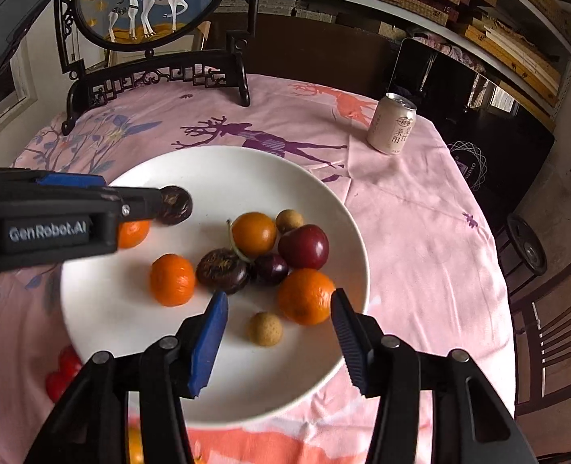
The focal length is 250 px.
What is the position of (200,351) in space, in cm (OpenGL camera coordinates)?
(-2.9, -4.1, -7.4)

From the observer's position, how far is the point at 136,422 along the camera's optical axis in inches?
4.49

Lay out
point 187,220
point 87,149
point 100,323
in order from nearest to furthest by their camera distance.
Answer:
point 100,323 < point 187,220 < point 87,149

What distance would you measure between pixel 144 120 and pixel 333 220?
346mm

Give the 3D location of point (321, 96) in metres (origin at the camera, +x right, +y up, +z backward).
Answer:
(0.079, 0.289, -0.469)

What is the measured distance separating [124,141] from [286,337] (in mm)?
340

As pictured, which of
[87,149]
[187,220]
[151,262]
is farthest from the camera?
[87,149]

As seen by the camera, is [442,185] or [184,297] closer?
[184,297]

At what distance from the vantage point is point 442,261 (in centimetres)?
23.6

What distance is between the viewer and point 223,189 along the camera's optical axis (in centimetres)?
24.5

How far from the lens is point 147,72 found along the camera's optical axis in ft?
1.152

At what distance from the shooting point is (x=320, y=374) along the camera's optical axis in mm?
135

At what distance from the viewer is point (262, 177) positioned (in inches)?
9.89

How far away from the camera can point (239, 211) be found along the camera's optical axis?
23.5 centimetres

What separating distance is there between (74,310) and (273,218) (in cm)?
19.6

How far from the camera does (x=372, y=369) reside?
2.74 inches

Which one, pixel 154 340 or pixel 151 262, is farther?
pixel 151 262

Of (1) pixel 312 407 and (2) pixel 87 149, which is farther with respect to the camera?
(2) pixel 87 149

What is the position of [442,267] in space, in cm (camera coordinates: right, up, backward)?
(17.3, -3.9, -23.1)

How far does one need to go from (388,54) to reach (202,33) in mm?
826

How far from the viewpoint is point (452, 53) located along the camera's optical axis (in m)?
0.682

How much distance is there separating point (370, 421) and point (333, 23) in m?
1.284

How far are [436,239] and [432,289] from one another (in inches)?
2.76
